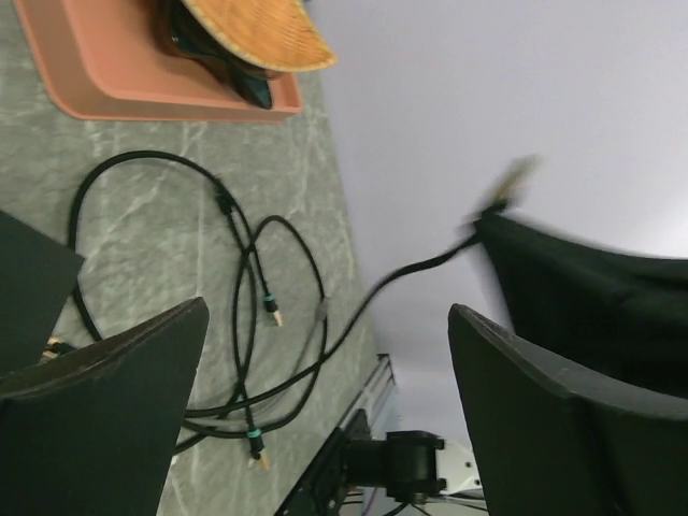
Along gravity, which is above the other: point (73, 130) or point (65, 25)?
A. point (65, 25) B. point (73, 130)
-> A.
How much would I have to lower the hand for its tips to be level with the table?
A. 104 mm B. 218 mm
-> B.
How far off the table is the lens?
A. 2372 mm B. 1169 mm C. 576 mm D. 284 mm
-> D.
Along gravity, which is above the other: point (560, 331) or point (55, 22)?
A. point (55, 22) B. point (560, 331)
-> B.
